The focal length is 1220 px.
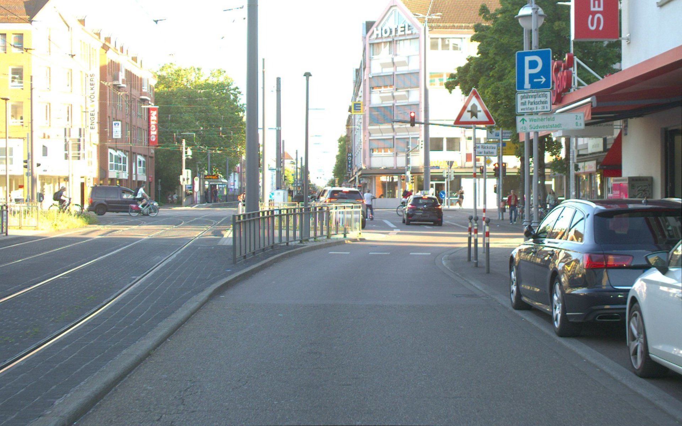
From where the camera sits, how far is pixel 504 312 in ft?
51.9

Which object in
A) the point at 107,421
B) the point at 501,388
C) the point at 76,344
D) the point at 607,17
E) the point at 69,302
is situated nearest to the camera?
the point at 107,421

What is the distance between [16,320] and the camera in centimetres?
1369

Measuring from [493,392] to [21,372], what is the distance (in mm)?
3837

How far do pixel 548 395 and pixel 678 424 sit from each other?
1.31 meters

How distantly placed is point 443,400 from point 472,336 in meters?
4.17

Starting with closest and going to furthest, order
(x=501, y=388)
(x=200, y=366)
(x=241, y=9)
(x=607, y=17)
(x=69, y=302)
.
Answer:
1. (x=501, y=388)
2. (x=200, y=366)
3. (x=69, y=302)
4. (x=607, y=17)
5. (x=241, y=9)

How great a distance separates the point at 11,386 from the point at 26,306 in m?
6.17

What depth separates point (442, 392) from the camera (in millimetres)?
9423

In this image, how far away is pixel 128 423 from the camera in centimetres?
807

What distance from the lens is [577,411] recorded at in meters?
8.70

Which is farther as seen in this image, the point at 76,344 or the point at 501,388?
the point at 76,344

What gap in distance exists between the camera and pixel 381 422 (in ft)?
26.9

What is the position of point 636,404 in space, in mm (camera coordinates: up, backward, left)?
(-1448, -9057, -2218)

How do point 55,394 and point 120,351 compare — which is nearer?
point 55,394

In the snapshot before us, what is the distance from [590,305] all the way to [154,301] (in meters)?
6.42

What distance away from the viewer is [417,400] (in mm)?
9074

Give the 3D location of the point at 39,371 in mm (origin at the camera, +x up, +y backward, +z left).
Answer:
(-1302, -9788, 2409)

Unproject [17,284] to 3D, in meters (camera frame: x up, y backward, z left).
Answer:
(-1.15, -18.59, 4.91)

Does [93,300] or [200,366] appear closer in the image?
[200,366]

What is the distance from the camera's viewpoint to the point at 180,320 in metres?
13.6

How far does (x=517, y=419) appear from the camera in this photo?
8.36 m

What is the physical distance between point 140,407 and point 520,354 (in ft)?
14.6
